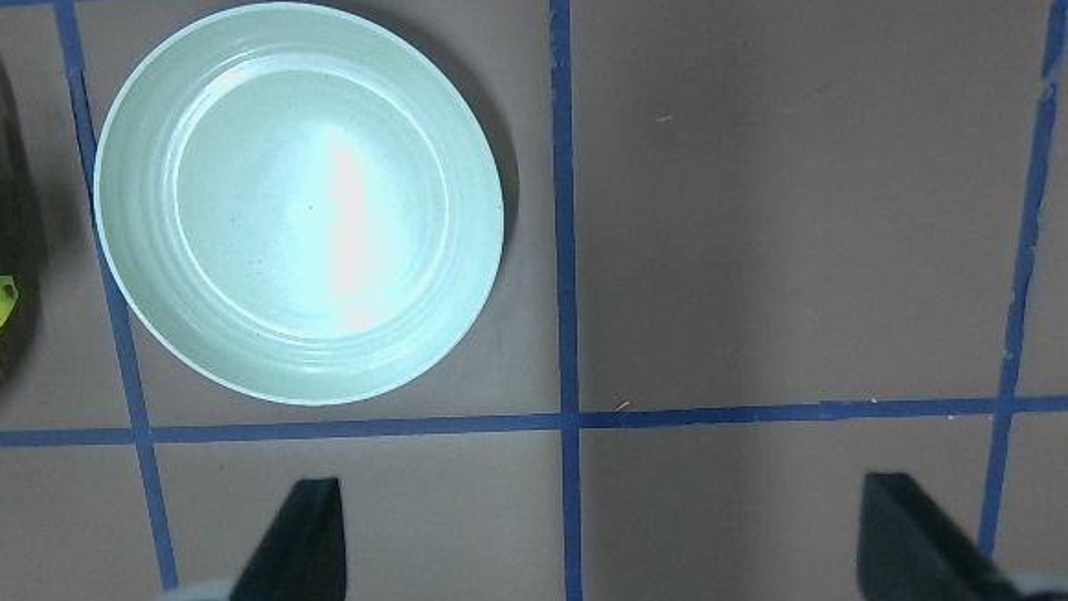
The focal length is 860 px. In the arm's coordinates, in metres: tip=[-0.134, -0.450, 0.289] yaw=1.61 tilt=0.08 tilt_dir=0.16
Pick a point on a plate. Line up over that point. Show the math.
Plate: pixel (300, 199)
Going straight down, the gripper lands at: (568, 201)
Gap right in the picture ≈ -0.135 m
Gap up in the picture ≈ 0.004 m
Picture right, in the arm's axes = (cos(yaw), sin(yaw)) = (cos(1.61), sin(1.61)) = (-0.039, 0.999)
Picture up, in the arm's axes = (-sin(yaw), cos(yaw)) = (-0.999, -0.039)
Move = gap right * picture right + gap up * picture up = -0.135 * (-0.039, 0.999) + 0.004 * (-0.999, -0.039) = (0.001, -0.135) m
Target = tip + move = (-0.134, -0.450) + (0.001, -0.135) = (-0.133, -0.585) m
Distance to move = sqrt(0.001^2 + (-0.135)^2) = 0.135 m
Lined up before the move (within 0.02 m)? 0.135 >= 0.02, so no
